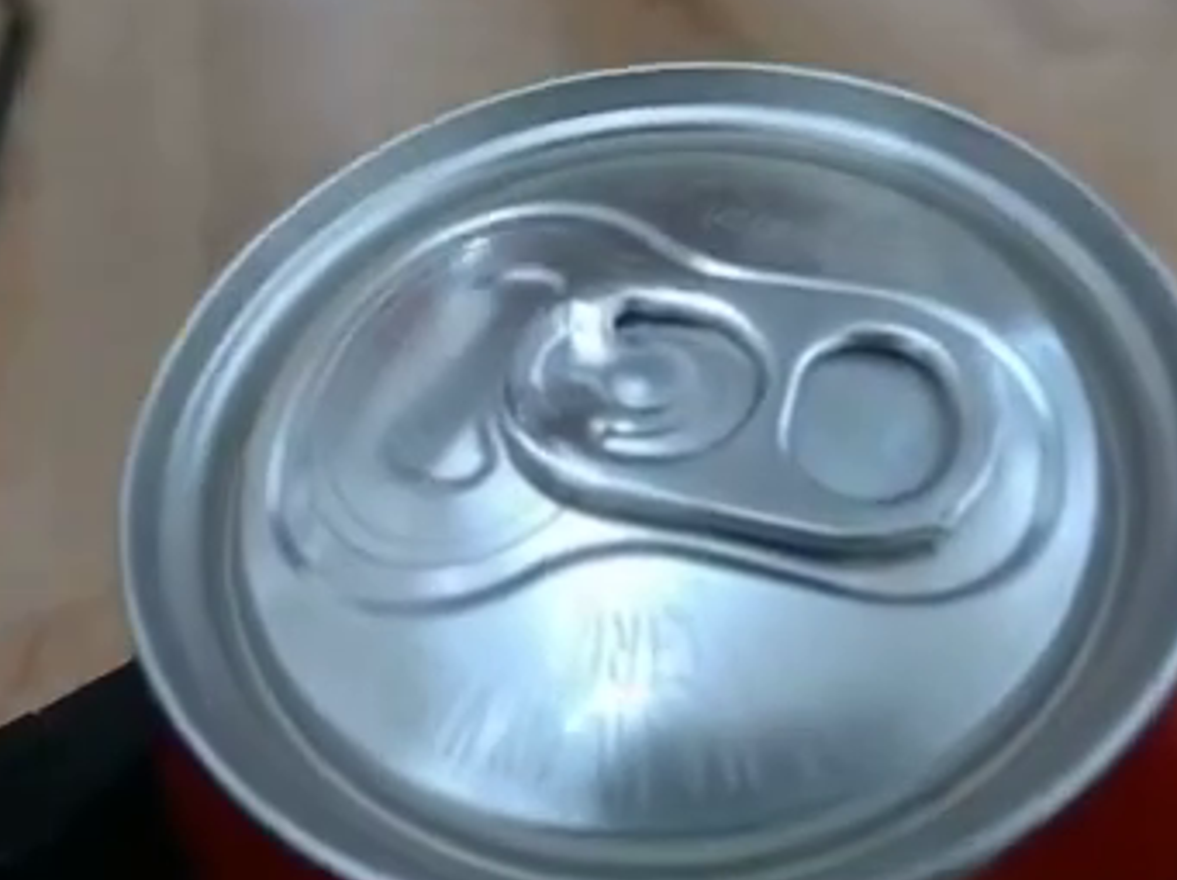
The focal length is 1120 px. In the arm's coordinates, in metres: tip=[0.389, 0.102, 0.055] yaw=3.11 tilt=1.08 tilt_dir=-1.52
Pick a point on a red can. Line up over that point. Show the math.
Red can: at (688, 598)
Where the gripper would land: (696, 606)
Offset right in the image ≈ 0.001 m
Offset up in the image ≈ -0.023 m
Image right, in the arm's axes = (cos(yaw), sin(yaw)) = (cos(3.11), sin(3.11)) = (-1.000, 0.032)
Image up, in the arm's axes = (-sin(yaw), cos(yaw)) = (-0.032, -1.000)
Move = offset right × image right + offset up × image up = 0.001 × (-1.000, 0.032) + (-0.023) × (-0.032, -1.000) = (0.000, 0.023) m
Target = tip + move = (0.389, 0.102) + (0.000, 0.023) = (0.389, 0.125) m
Length of the move = √(0.000² + 0.023²) = 0.023 m
Lined up before the move (within 0.02 m)? 0.023 ≥ 0.02, so no
